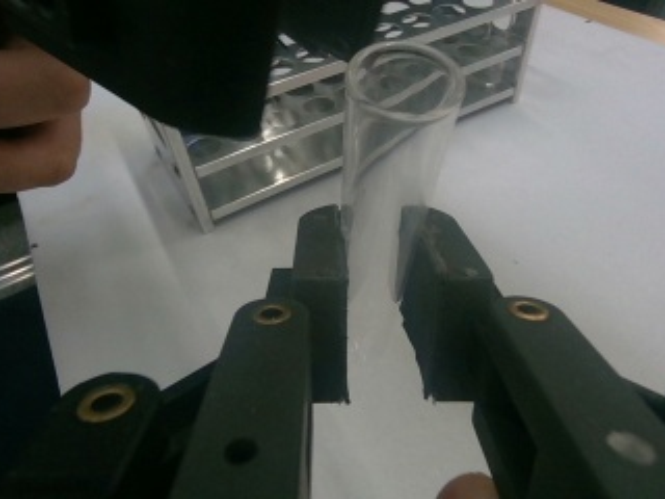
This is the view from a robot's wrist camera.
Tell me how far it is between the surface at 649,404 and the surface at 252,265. 197 mm.
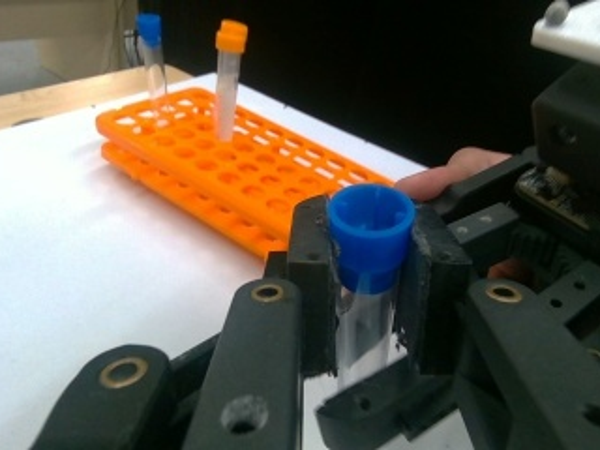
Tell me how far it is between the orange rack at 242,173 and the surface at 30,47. 2224 mm.
